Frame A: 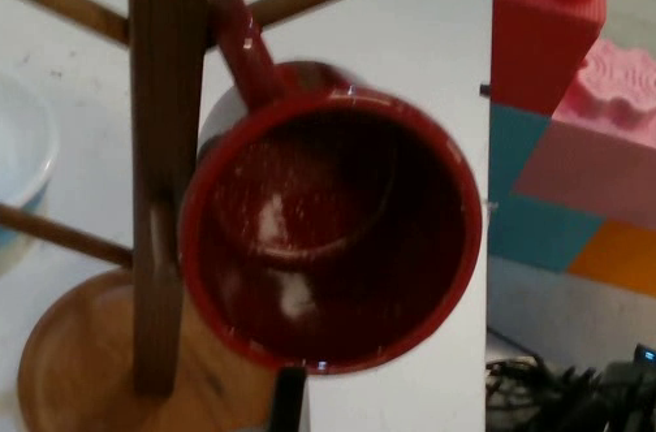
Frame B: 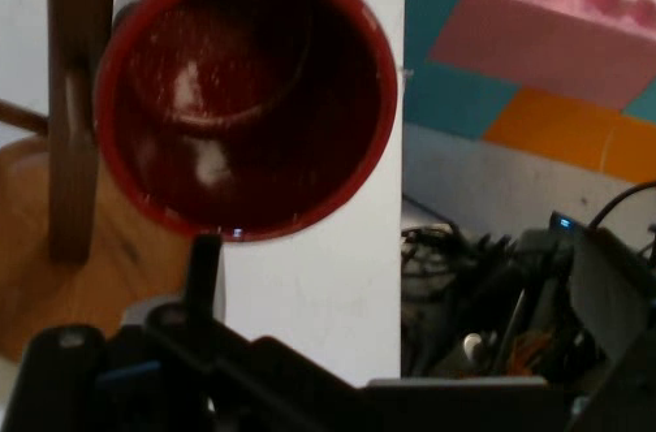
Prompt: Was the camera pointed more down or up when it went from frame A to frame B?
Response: down

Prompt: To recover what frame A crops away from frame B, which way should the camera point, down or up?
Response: down

